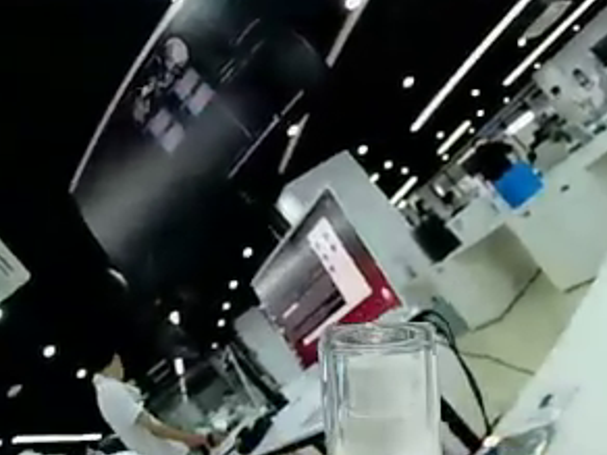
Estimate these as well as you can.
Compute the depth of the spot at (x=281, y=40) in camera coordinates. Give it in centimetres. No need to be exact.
Approximately 64 centimetres.
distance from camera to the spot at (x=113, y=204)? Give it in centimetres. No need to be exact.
Estimated at 87 centimetres.
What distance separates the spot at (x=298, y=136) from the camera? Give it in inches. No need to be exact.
185 inches, roughly.
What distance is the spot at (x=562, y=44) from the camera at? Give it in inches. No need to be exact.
197 inches or so.
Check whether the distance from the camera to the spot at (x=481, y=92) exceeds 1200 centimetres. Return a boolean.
false
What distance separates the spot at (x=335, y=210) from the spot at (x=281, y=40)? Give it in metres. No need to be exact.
Roughly 0.29 metres.
